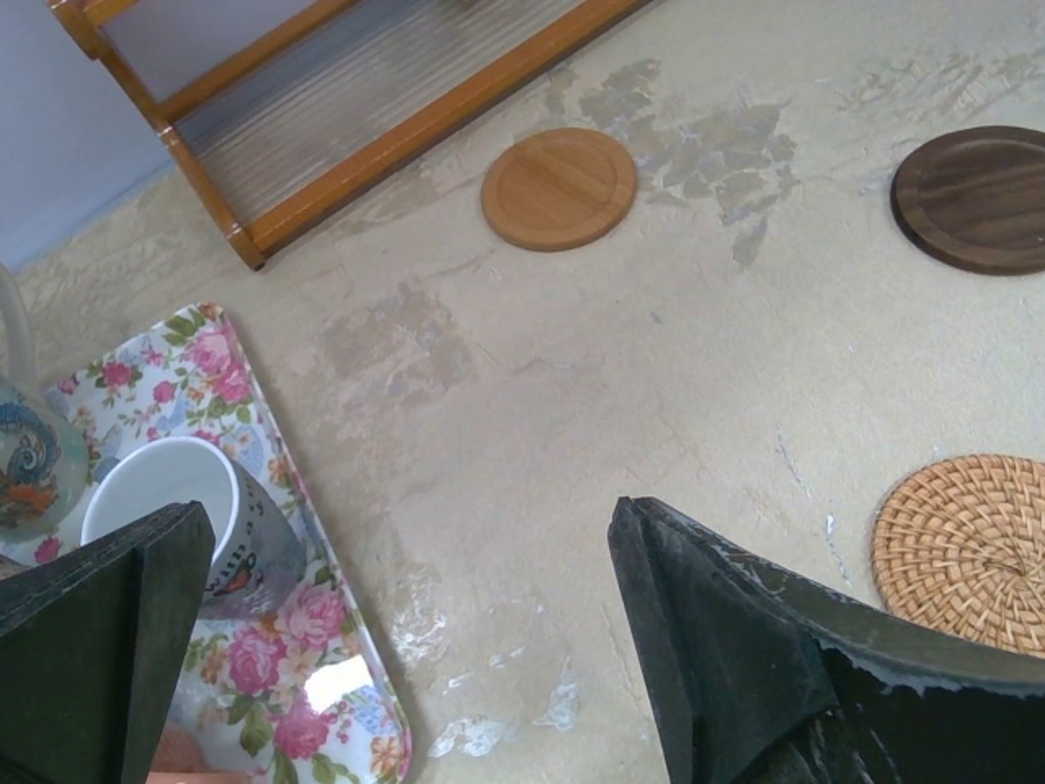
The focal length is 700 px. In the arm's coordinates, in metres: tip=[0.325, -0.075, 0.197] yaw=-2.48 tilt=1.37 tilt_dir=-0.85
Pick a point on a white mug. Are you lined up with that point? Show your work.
White mug: pixel (177, 472)
Going straight down, the gripper lands at: (542, 664)
Gap right in the picture: about -0.135 m
Gap up in the picture: about 0.067 m
Picture right, in the arm's axes = (cos(yaw), sin(yaw)) = (cos(-2.48), sin(-2.48)) = (-0.789, -0.614)
Picture up, in the arm's axes = (-sin(yaw), cos(yaw)) = (0.614, -0.789)
Move = gap right * picture right + gap up * picture up = -0.135 * (-0.789, -0.614) + 0.067 * (0.614, -0.789) = (0.148, 0.030) m
Target = tip + move = (0.325, -0.075) + (0.148, 0.030) = (0.473, -0.045) m
Distance to move = sqrt(0.148^2 + 0.030^2) = 0.151 m
Lined up (within 0.02 m)? 0.151 >= 0.02, so no
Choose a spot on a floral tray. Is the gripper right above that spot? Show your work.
Floral tray: pixel (288, 709)
Going straight down, the gripper lands at: (542, 664)
Gap right in the picture: about -0.114 m
Gap up in the picture: about -0.015 m
Picture right, in the arm's axes = (cos(yaw), sin(yaw)) = (cos(-2.48), sin(-2.48)) = (-0.789, -0.614)
Picture up, in the arm's axes = (-sin(yaw), cos(yaw)) = (0.614, -0.789)
Move = gap right * picture right + gap up * picture up = -0.114 * (-0.789, -0.614) + (-0.015) * (0.614, -0.789) = (0.081, 0.082) m
Target = tip + move = (0.325, -0.075) + (0.081, 0.082) = (0.406, 0.007) m
Distance to move = sqrt(0.081^2 + 0.082^2) = 0.115 m
Lined up (within 0.02 m)? 0.115 >= 0.02, so no
